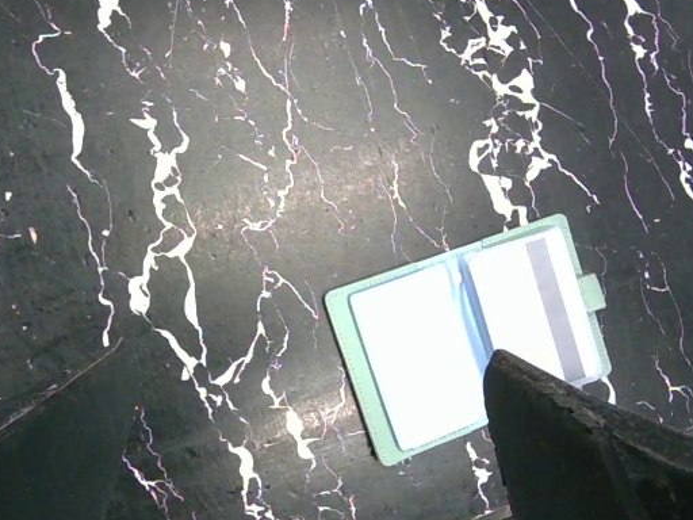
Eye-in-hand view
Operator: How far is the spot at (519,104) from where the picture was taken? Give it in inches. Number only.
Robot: 14.7
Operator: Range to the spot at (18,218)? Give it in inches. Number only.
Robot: 11.8
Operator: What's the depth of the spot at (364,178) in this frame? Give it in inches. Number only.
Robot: 13.6
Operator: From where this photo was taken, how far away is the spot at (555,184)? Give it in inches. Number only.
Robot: 14.7
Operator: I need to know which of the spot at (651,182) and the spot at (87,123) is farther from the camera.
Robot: spot at (651,182)
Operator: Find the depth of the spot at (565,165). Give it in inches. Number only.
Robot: 14.8
